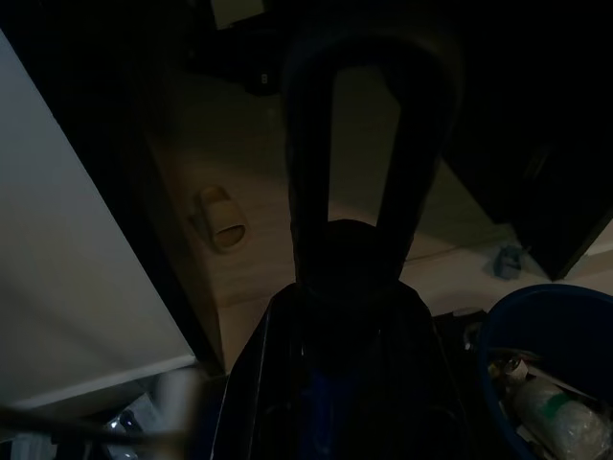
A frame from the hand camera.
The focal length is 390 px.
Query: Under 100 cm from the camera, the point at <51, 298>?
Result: yep
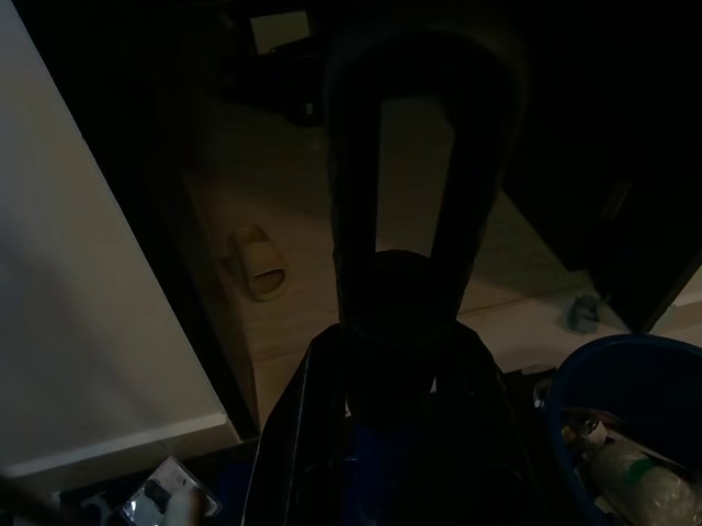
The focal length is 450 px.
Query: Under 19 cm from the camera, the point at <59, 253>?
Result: nope
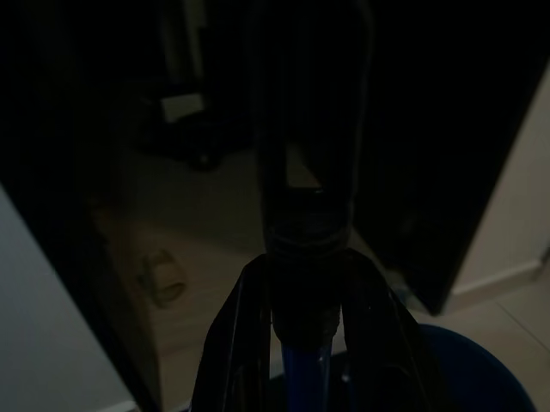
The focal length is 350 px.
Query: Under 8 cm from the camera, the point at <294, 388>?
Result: nope
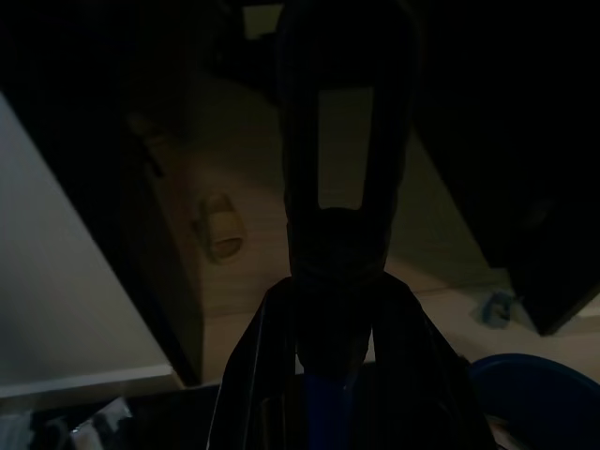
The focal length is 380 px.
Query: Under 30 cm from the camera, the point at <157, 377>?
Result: nope
